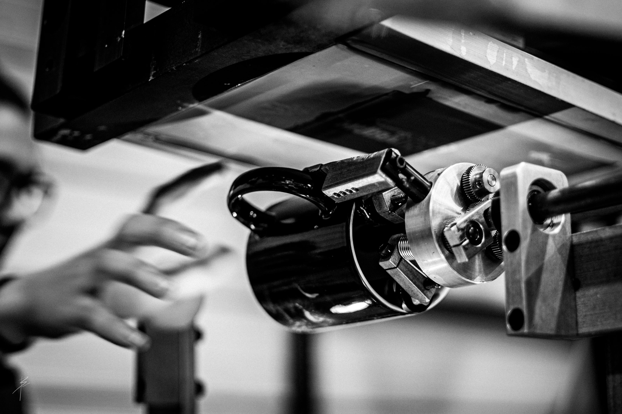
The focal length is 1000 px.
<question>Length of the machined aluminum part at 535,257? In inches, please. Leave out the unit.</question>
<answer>5.4</answer>
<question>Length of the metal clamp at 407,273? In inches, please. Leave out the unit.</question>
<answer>2.5</answer>
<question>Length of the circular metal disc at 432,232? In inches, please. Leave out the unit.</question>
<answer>3.9</answer>
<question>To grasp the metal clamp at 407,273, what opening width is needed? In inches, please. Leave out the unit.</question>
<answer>0.9</answer>
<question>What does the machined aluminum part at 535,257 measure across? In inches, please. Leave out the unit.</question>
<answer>2.0</answer>
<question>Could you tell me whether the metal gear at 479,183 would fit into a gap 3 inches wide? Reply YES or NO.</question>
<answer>YES.</answer>
